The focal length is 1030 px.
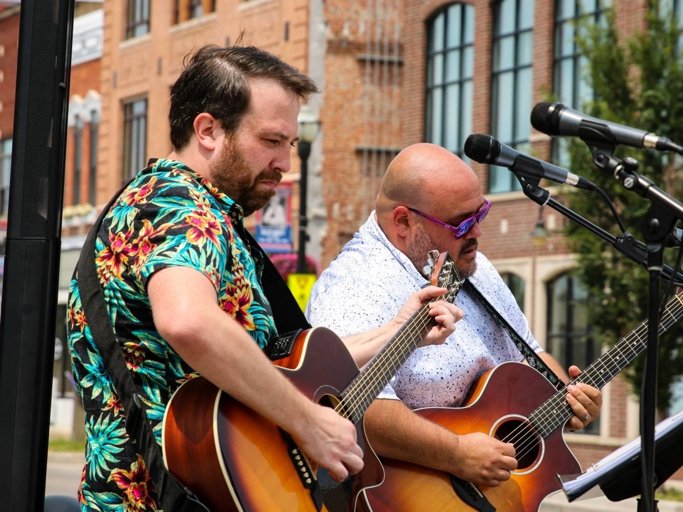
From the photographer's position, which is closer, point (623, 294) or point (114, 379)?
point (114, 379)

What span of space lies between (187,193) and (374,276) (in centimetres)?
129

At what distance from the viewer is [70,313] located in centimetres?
288

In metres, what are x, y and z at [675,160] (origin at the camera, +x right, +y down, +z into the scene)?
(4.60, -1.31, 14.17)

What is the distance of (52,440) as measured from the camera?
24.3 m

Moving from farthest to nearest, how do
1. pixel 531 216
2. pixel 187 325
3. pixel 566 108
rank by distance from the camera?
pixel 531 216
pixel 566 108
pixel 187 325

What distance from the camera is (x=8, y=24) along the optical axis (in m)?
3.22

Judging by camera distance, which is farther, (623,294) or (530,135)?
(530,135)

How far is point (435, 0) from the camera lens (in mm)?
21766

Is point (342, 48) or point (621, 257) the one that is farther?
point (342, 48)

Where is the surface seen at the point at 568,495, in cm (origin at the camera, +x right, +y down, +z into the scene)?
(63, 67, 288)

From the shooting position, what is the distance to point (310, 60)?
22406 mm

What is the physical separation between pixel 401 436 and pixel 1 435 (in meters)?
1.30

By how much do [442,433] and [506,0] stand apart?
702 inches

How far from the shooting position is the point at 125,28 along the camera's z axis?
28.2 metres

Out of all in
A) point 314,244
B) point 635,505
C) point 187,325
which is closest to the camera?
point 187,325

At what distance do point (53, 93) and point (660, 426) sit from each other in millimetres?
2032

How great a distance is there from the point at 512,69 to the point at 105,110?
1289 cm

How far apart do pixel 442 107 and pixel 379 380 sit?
18.9m

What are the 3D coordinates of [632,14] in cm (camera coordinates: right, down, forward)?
(486, -403, 1720)

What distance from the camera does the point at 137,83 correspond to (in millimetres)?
27297

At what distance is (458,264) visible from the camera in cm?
395

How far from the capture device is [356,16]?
22875mm
